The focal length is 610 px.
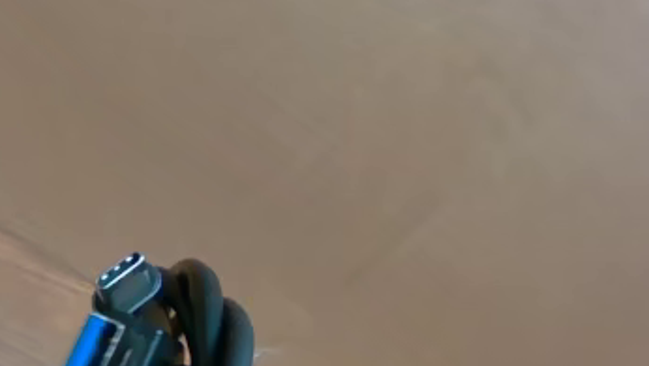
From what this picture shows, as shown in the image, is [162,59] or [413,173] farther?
[413,173]

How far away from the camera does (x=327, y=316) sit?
0.68m

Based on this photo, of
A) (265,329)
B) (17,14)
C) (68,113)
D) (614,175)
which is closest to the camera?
(17,14)

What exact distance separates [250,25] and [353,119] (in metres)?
0.12

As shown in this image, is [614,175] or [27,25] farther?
[614,175]

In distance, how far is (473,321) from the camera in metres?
0.69

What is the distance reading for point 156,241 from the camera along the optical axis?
0.62 metres

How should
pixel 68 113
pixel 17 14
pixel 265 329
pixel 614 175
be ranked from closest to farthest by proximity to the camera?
pixel 17 14
pixel 68 113
pixel 614 175
pixel 265 329

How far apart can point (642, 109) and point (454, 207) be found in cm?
17.3

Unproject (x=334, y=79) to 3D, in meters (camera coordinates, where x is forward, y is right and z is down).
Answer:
(0.537, 0.007, -0.089)

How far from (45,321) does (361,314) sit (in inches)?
12.98

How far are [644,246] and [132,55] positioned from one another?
0.52 m

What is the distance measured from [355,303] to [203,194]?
207 mm

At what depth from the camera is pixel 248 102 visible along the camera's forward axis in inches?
21.41

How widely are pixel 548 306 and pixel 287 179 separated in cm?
31.0

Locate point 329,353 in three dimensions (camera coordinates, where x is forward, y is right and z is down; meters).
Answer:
(0.707, 0.003, 0.195)

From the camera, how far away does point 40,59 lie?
51.3cm

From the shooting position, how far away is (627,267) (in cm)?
65.2

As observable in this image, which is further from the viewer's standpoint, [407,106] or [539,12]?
[407,106]

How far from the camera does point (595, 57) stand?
53.7cm

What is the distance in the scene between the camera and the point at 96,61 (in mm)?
518

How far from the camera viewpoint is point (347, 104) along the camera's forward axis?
0.55m

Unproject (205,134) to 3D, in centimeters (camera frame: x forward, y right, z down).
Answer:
(55.7, -11.1, -4.5)
